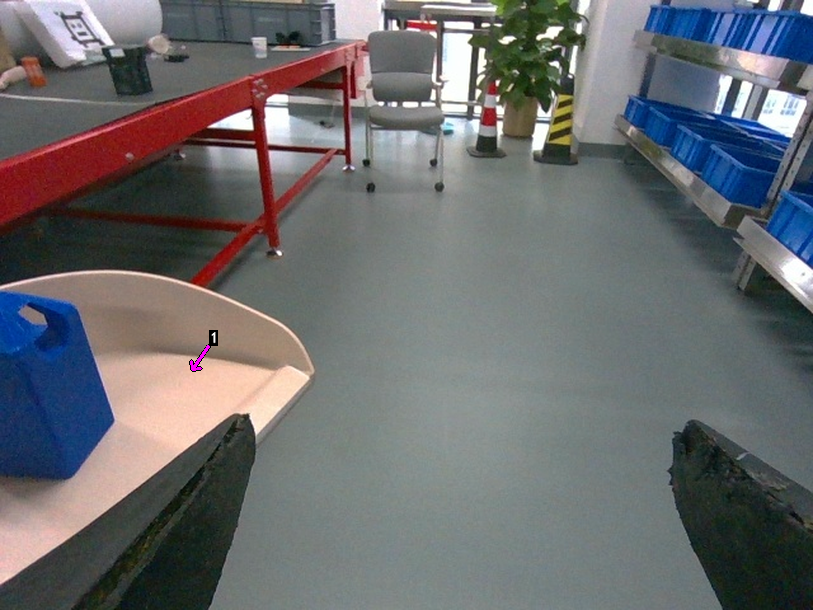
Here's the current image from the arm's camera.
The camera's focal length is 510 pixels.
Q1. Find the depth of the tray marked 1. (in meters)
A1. About 0.324m

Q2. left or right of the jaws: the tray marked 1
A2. Left

